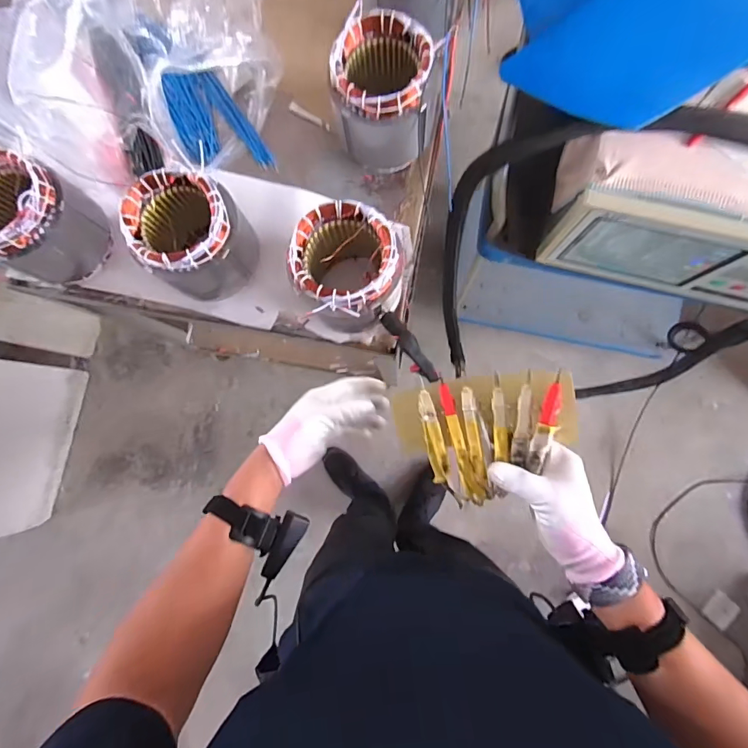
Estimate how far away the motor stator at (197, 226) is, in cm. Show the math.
Edge pixels: (121, 233), (256, 233)
True size ≈ 19.7 cm
Size in the image = 256 − 121 = 135 px
Focal length ≈ 430 px
Distance from the camera = focal length × true size / size in the image = 430 × 19.7 / 135 = 62.7 cm
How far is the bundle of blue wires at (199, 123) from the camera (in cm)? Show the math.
Edge pixels: (162, 75), (275, 166)
True size ≈ 25.2 cm
Size in the image = √((275 − 162)² + (166 − 75)²) = 145 px
Distance from the camera = focal length × true size / size in the image = 430 × 25.2 / 145 = 74.7 cm
